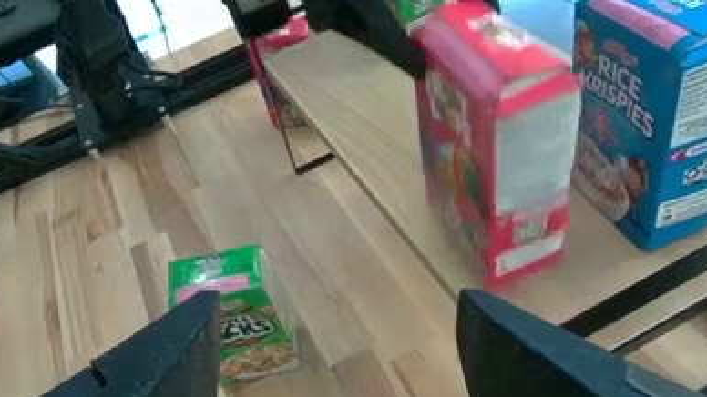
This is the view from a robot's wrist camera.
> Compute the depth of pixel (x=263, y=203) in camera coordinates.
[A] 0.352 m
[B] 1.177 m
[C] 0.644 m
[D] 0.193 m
[C] 0.644 m
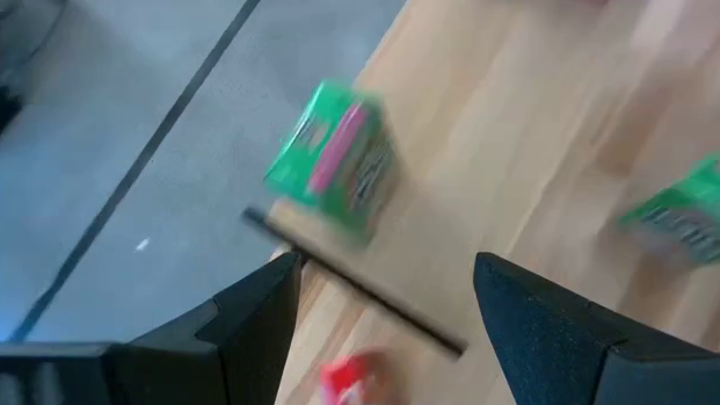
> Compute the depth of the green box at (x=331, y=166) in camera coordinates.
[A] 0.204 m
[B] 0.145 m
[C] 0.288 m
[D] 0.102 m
[A] 0.204 m
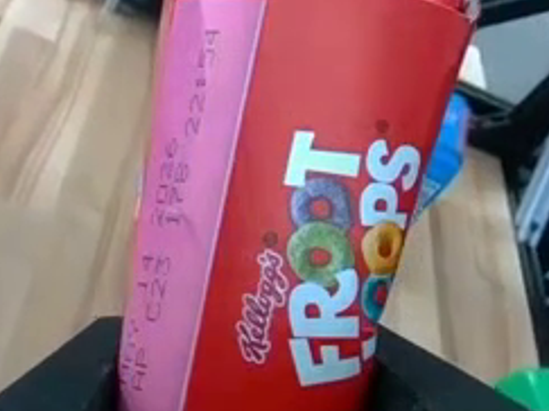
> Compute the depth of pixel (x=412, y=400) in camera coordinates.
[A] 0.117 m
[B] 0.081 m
[B] 0.081 m
